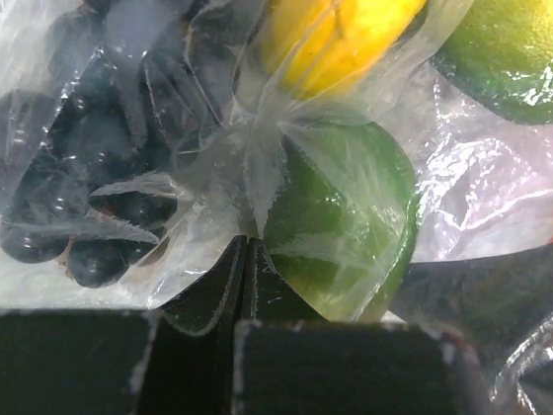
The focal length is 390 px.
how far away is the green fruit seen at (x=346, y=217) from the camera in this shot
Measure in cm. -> 13.7 centimeters
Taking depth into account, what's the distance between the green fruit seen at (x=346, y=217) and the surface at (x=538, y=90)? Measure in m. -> 0.089 meters
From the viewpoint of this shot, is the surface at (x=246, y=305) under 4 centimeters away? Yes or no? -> No
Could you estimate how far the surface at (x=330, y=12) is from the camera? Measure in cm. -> 10.5 centimeters
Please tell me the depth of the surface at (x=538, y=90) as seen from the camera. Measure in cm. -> 14.6 centimeters
